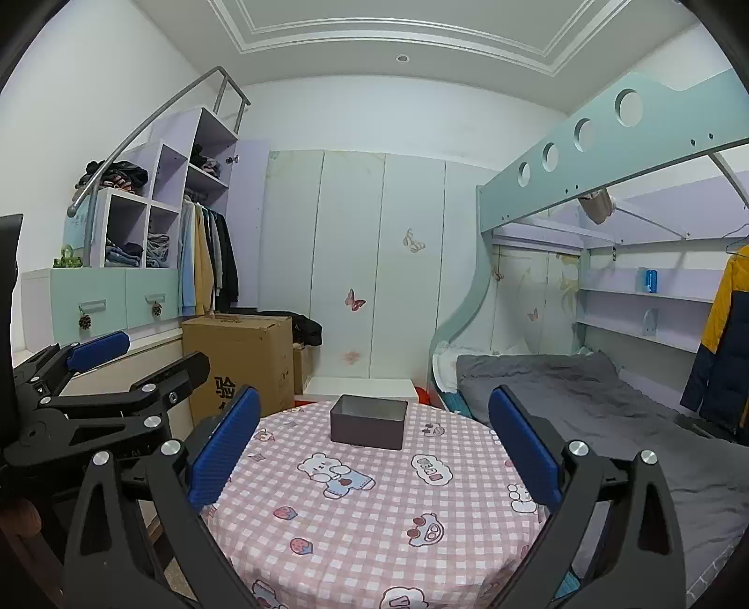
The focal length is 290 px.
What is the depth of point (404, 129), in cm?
169.4
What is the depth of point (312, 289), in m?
1.75
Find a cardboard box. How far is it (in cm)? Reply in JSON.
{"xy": [303, 354], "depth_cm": 149.4}
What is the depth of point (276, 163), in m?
1.68
